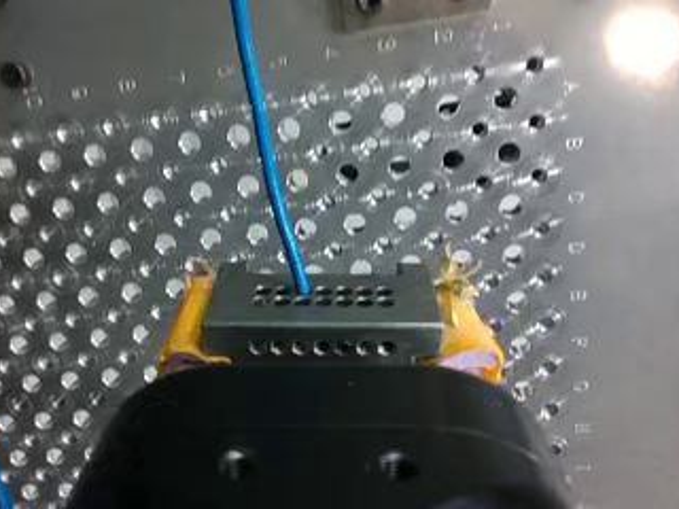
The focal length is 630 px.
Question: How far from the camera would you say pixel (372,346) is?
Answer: 11.1 cm

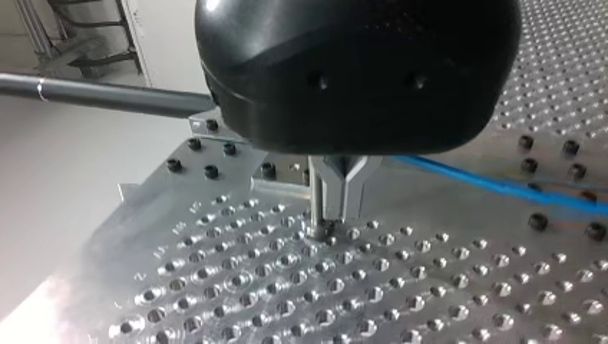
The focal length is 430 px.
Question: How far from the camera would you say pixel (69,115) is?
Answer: 185.9 cm

